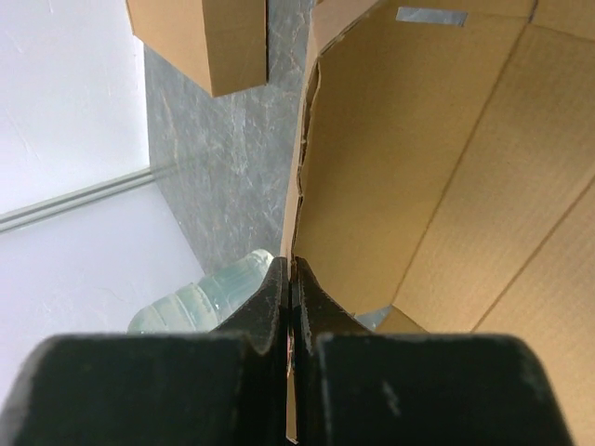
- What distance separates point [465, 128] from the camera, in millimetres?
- Roughly 165 millimetres
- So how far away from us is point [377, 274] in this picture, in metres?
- Roughly 0.215 metres
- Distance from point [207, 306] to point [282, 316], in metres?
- Roughly 0.314 metres
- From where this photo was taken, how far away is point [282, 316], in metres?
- Roughly 0.092 metres
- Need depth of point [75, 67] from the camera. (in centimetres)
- Roughly 54.0 centimetres
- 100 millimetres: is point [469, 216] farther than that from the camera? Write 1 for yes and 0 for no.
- 1
